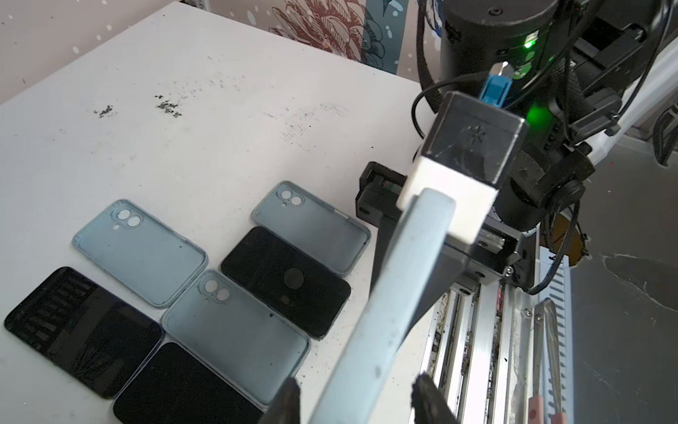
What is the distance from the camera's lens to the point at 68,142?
49.6 centimetres

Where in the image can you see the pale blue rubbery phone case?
(390, 292)

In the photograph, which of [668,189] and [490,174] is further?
[668,189]

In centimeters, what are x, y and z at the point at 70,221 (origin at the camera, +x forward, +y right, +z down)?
(42.6, -33.2, 1.0)

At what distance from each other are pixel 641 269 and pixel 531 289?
0.182 meters

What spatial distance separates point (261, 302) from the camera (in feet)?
1.243

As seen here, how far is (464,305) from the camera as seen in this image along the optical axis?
393mm

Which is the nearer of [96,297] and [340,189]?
[96,297]

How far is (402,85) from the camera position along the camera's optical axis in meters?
0.632

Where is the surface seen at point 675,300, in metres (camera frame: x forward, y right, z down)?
(0.407, 0.442, 0.109)

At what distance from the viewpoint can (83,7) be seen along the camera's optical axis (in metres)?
0.603

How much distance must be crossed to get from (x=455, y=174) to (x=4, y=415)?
43.5 centimetres

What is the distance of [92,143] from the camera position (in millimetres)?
498

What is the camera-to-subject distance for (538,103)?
22.3cm

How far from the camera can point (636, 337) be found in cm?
38.0

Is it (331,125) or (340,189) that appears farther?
(331,125)

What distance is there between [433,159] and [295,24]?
29.18 inches

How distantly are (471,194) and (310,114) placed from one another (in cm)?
48.9
